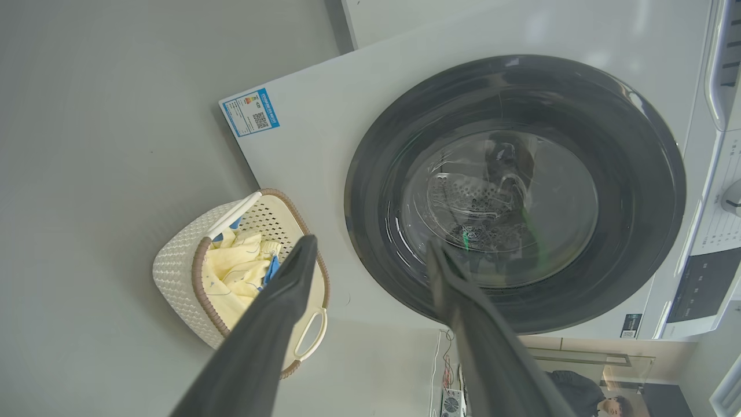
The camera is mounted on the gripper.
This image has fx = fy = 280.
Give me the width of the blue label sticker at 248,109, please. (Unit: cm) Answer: 6.4cm
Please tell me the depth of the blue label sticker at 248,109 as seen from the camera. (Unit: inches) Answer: 19.6in
